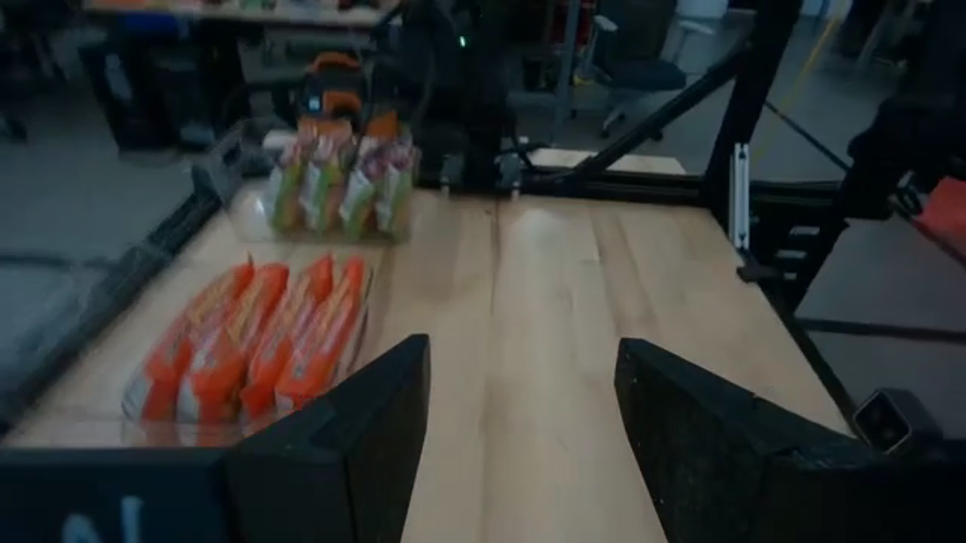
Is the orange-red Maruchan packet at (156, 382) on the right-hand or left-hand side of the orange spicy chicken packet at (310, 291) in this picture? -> left
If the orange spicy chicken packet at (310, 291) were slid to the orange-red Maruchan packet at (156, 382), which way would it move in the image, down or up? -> down
